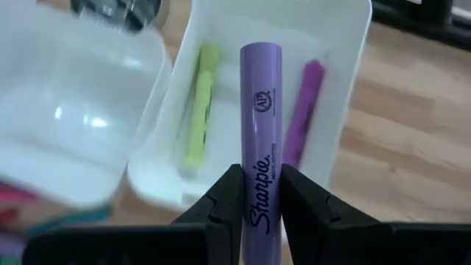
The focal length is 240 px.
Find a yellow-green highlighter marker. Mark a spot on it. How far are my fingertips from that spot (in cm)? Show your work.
Where the fingertips would meet: pixel (262, 173), depth ≈ 10.9 cm
Yellow-green highlighter marker: pixel (210, 51), depth ≈ 23.6 cm
Ahead = object depth - fingertip depth = 23.6 - 10.9 = 12.7 cm
Right of the fingertips ≈ -4.0 cm
Down from the fingertips ≈ -9.9 cm
Straight-line distance = sqrt(ahead^2 + right^2 + down^2) = sqrt(12.7^2 + (-4.0)^2 + (-9.9)^2) = 16.6 cm
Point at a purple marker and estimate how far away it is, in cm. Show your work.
Position in the image: (260, 54)
Edge pixels: (242, 153), (281, 153)
Apparent span = 281 - 242 = 39 px
Real span ≈ 1.5 cm
Depth = focal length * real span / apparent span = 240 * 1.5 / 39 = 9.2 cm
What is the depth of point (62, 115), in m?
0.25
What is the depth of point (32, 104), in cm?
25.1
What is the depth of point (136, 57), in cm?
23.7
